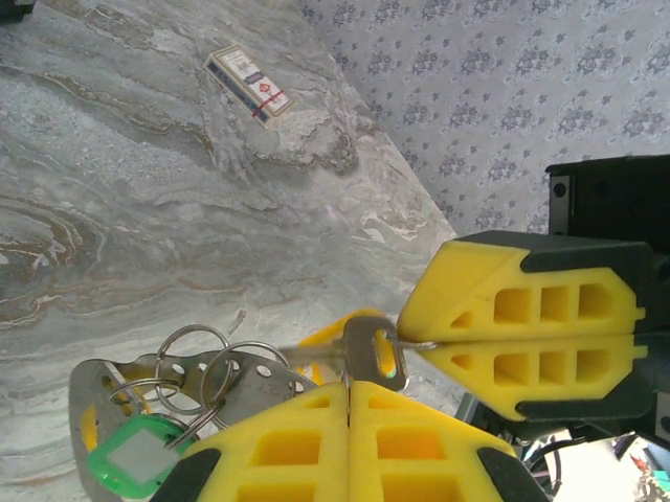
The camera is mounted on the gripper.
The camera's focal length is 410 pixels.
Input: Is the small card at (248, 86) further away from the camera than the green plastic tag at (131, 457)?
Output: yep
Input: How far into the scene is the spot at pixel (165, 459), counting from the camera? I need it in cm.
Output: approximately 11.8 centimeters
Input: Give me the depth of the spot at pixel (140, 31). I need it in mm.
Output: approximately 378 millimeters
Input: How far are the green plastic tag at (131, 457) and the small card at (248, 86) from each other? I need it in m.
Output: approximately 0.386 meters
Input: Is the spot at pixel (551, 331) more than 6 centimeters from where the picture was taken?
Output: yep
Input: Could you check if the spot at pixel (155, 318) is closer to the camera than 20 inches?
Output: yep
